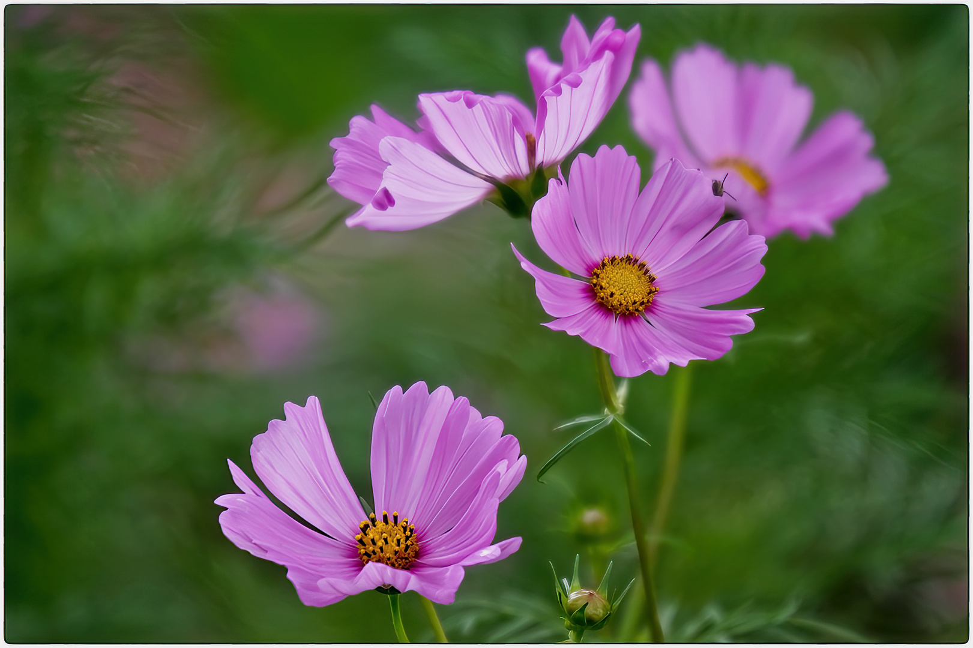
the pink flower petal @ (418, 190) how wide
Round it. Tell me briefly.
That'd be about 2 cm.
Give the true size of the green leaf @ (573, 444) along its longest axis. Round it. Tell me briefly.
Looks like 2 cm.
Could a parallel gripper set to 3 cm close around the yellow disc floret @ (623, 284)?
Yep.
I'm curious how long the pink flower petal @ (418, 190) is. Round it. Tell me briefly.
Roughly 4 cm.
